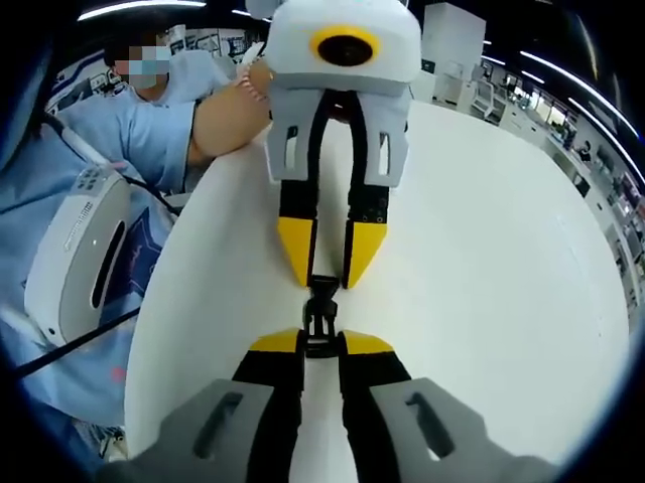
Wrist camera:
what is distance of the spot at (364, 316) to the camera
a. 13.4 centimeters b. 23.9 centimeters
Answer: a
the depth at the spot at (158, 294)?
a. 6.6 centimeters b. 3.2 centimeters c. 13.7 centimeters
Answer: c
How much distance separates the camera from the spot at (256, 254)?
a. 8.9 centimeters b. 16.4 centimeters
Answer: b
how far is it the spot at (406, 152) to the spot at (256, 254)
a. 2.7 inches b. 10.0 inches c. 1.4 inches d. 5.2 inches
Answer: d
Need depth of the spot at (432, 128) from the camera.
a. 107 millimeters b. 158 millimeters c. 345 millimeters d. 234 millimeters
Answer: c
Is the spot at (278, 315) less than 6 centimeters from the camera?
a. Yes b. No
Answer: b
